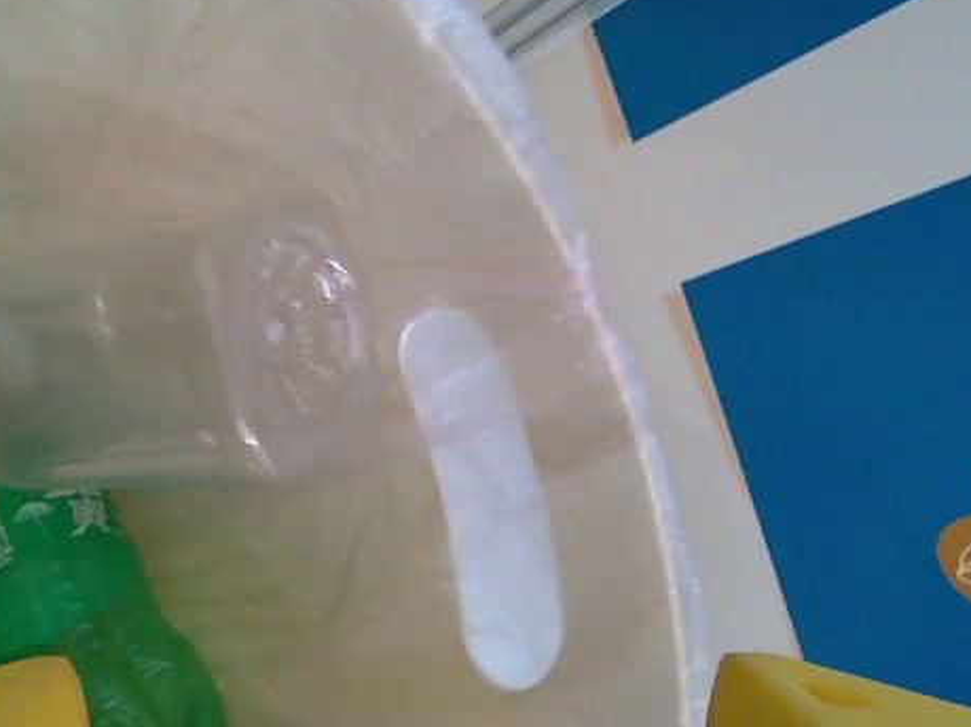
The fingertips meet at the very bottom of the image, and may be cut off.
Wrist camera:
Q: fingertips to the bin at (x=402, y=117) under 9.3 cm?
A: no
